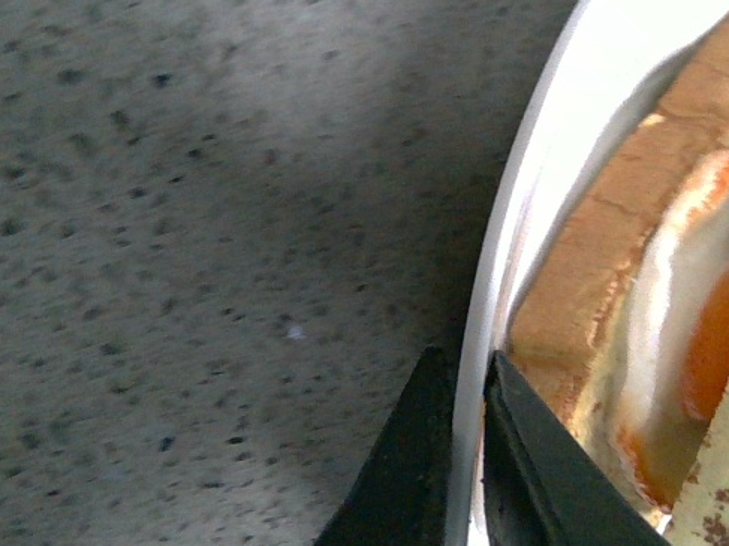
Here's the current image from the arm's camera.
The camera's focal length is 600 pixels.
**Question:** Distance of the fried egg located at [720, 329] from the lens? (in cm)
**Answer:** It's 12.1 cm away.

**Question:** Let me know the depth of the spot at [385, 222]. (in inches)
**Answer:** Maybe 4.3 in.

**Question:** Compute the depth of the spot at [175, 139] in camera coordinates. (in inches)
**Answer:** Roughly 3.3 in.

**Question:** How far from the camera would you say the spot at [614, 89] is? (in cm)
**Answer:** Estimated at 11.5 cm.

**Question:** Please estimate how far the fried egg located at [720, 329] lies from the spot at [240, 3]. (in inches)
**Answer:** 4.4 in

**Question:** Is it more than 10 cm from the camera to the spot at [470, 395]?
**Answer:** No.

